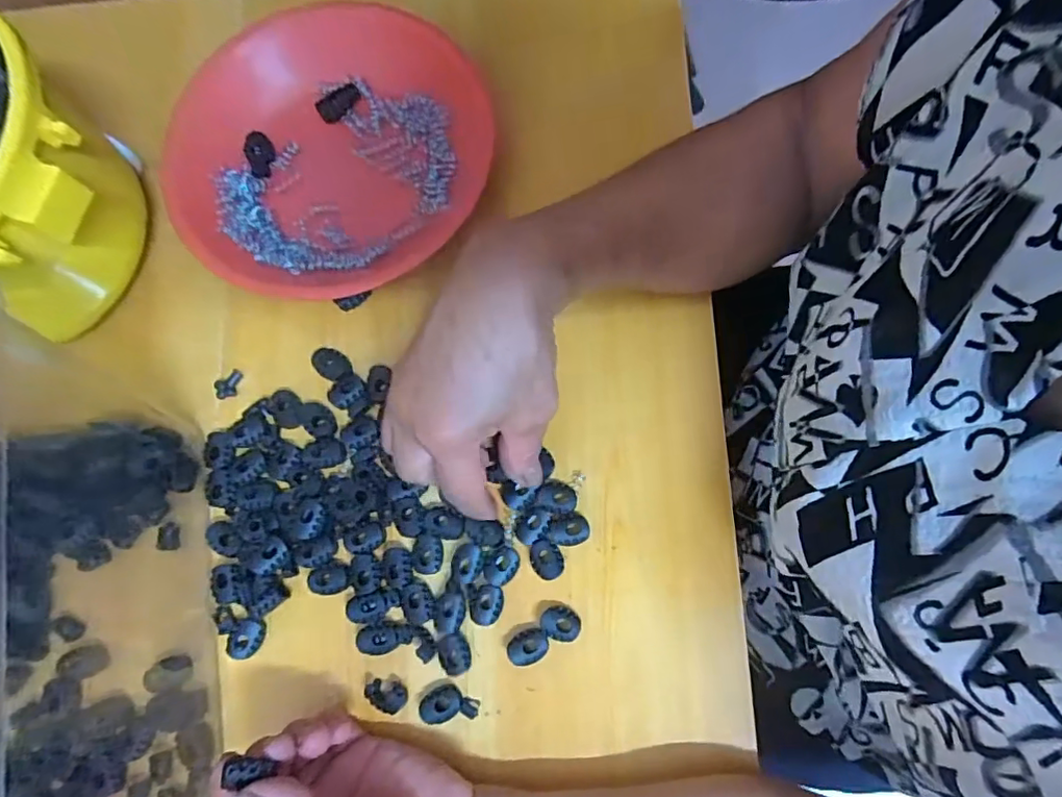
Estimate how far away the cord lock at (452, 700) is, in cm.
31.0
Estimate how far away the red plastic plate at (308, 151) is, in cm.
36.2
